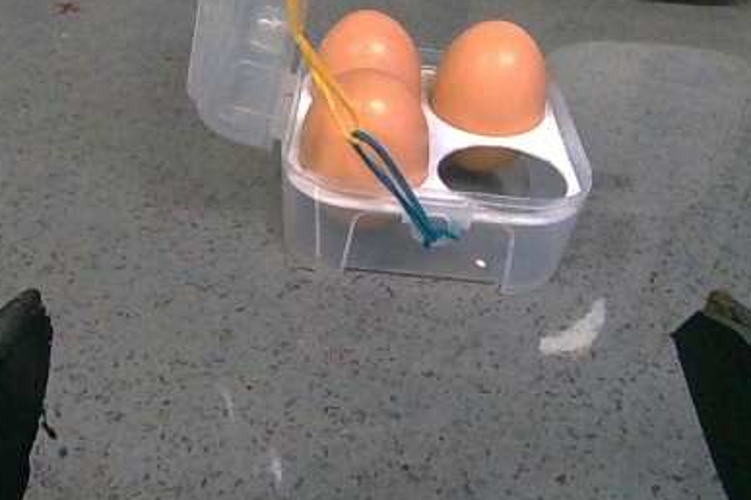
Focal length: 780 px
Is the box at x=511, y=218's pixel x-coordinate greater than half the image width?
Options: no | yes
yes

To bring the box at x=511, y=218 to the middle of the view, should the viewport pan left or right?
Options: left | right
right

